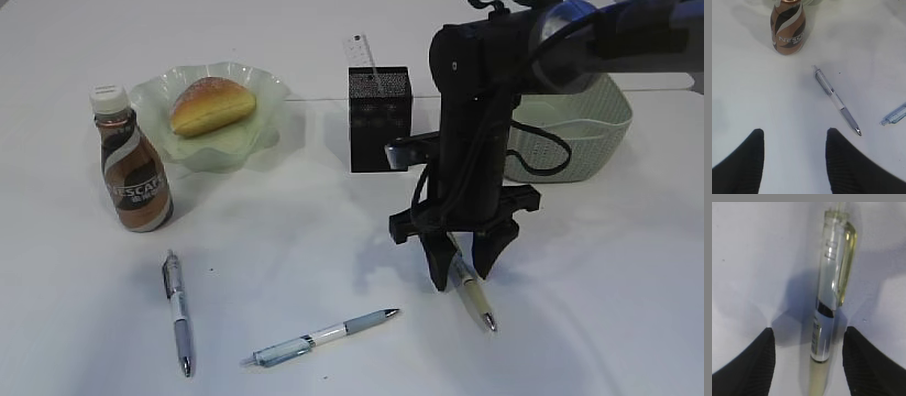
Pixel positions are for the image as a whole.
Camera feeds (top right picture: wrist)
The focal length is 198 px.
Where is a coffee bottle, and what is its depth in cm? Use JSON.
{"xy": [788, 28], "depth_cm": 29.6}
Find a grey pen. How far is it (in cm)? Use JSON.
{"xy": [836, 101], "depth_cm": 35.5}
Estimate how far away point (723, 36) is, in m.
0.39
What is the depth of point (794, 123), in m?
0.35
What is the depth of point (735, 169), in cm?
7.6
